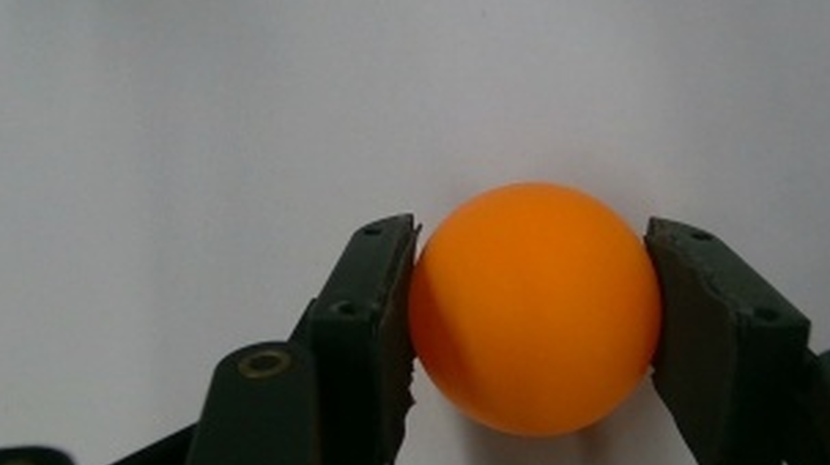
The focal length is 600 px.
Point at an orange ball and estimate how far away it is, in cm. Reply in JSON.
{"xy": [532, 310], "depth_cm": 6.7}
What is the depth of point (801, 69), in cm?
12.0
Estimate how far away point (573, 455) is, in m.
0.11
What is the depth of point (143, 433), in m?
0.12
